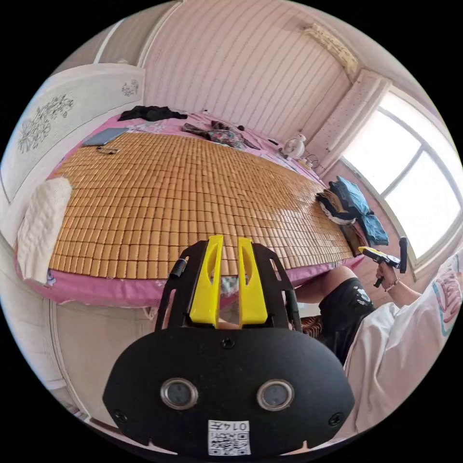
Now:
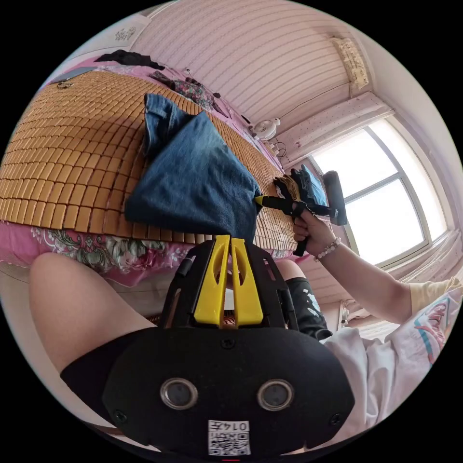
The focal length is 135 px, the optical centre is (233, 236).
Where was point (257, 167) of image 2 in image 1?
[299, 190]
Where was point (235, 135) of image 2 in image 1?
[272, 166]
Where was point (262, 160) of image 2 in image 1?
[301, 180]
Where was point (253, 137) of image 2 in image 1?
[286, 159]
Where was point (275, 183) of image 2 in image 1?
[317, 199]
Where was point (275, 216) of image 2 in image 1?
[324, 232]
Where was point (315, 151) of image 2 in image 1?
[344, 151]
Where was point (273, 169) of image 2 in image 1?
[312, 184]
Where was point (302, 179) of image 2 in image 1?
[340, 190]
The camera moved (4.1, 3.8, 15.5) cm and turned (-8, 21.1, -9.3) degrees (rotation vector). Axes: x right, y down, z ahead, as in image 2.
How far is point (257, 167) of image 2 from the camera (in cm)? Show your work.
Match in image 1: (299, 190)
Lens distortion: too large to triangulate
Estimated depth ≈ 80.0 cm
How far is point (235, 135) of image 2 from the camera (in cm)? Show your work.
Match in image 1: (272, 166)
Lens distortion: too large to triangulate
Estimated depth ≈ 77.2 cm
